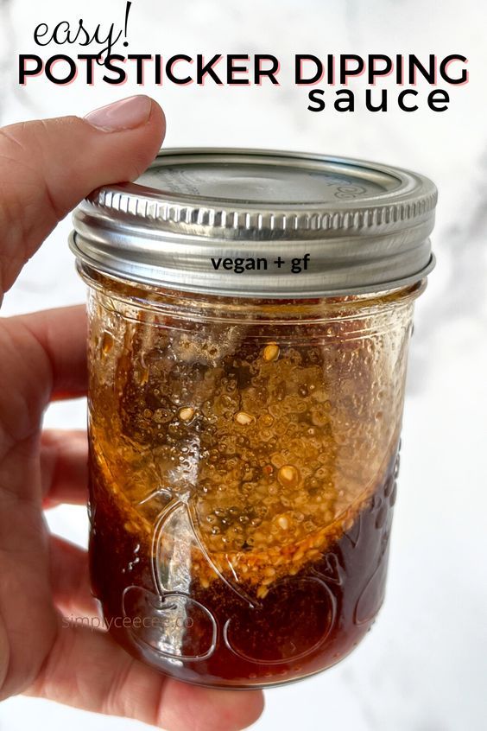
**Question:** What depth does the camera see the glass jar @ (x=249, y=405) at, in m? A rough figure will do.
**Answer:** 0.24 m

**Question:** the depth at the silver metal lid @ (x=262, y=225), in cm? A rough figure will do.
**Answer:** 23 cm

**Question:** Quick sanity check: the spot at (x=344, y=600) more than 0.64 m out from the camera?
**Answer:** no

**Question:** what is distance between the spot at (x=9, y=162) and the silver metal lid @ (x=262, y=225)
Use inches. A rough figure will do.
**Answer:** 2 in

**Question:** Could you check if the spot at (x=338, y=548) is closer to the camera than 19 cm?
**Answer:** no

